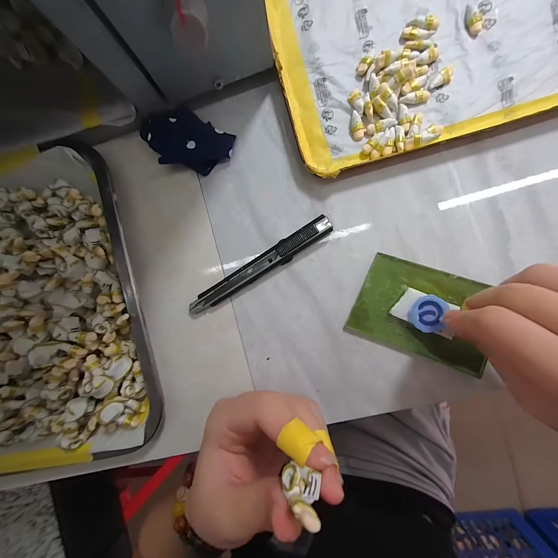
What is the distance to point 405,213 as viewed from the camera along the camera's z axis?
0.605 feet

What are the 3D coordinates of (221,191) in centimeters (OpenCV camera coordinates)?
(-4.9, -7.4, 20.0)

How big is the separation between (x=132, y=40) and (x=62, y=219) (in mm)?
149

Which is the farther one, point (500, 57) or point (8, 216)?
point (8, 216)

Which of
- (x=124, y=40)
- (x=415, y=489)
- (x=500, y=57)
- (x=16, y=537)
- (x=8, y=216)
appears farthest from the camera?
(x=16, y=537)

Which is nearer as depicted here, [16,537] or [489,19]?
[489,19]

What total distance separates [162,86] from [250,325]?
194 millimetres

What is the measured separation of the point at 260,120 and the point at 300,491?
24.2cm

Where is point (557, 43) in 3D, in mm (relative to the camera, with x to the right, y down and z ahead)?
(198, -167, 166)

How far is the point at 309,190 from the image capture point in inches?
7.59

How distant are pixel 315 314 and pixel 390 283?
63 millimetres

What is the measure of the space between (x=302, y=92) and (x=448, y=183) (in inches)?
5.31

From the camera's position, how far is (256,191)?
19.6cm

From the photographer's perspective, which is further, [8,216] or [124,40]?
[8,216]

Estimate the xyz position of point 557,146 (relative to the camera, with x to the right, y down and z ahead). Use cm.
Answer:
(20.2, -9.6, 17.0)

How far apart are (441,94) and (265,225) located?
6.53 inches

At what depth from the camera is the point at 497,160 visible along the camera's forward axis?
176mm

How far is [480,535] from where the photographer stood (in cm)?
78.7

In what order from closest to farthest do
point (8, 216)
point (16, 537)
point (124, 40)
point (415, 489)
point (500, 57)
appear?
1. point (124, 40)
2. point (500, 57)
3. point (8, 216)
4. point (415, 489)
5. point (16, 537)

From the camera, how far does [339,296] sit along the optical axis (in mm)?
192

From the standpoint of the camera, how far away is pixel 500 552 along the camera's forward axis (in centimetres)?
74.0

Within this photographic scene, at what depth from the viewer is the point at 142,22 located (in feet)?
0.439

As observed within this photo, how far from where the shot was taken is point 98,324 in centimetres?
18.5
